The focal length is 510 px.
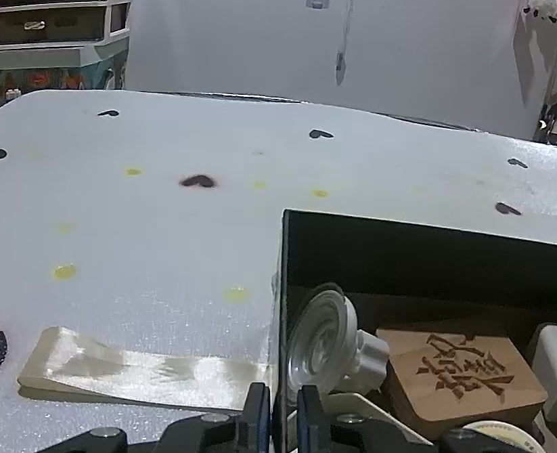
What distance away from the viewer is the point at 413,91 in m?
1.250

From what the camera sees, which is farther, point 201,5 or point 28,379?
point 201,5

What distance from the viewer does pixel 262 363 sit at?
0.242m

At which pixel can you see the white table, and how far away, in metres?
[84, 225], 0.342 metres

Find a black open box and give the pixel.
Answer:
(457,252)

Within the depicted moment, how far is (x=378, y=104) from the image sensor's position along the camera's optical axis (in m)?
1.270

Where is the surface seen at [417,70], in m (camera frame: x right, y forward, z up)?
(0.352, 1.226, 0.407)

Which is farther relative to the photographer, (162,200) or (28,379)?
(162,200)

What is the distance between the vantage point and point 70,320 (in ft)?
0.829

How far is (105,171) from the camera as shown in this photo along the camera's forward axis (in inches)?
16.66

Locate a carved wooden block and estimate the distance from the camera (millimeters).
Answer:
(463, 377), 215 millimeters

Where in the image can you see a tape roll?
(504, 438)

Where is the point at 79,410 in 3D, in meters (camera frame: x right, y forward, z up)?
(-0.088, 0.200, -0.079)

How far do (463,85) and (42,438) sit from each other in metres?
1.283

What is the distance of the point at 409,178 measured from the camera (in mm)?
486

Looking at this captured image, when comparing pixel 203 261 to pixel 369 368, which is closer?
pixel 369 368

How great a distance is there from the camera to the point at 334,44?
1.211m

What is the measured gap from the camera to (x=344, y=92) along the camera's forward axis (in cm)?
126.2

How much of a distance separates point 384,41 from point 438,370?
1135 mm

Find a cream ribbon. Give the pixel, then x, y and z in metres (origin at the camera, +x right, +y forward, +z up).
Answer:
(145,374), at (-0.063, 0.225, -0.068)

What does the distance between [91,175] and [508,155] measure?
49.9cm

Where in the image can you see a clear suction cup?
[321, 347]

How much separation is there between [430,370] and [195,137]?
376 mm
